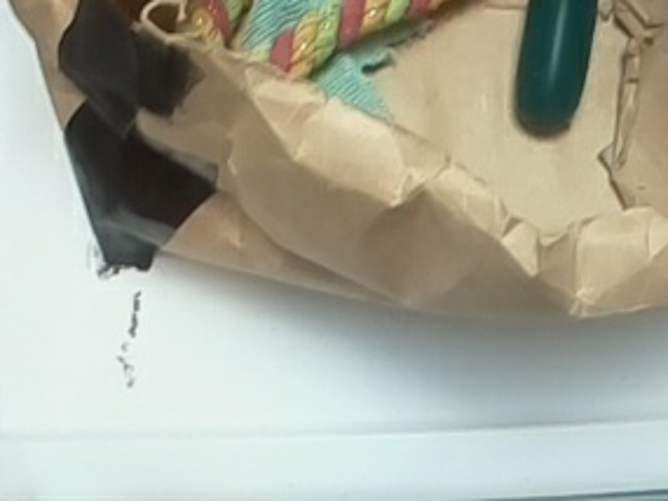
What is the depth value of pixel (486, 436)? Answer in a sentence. It's about 0.278 metres away.
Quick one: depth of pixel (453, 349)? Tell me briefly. Roughly 0.283 metres from the viewpoint.
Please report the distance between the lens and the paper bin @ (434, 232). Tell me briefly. Looks like 0.185 metres.
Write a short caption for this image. A taped brown paper container holding colourful odds and ends.
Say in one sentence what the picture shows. The picture shows part of a wrinkled brown paper container on a white surface, holding a teal fabric, a colourful twisted rope-like item and a dark green rounded object.
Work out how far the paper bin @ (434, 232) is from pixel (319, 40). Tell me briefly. Somewhere around 0.124 metres.
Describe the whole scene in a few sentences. A crumpled brown paper container with black tape on its left corner sits on a white surface. Inside it are a light teal ribbed fabric, a twisted pink, yellow and green rope-like item, and a smooth dark green object with a rounded end. A few small black marks are on the white surface below the tape.
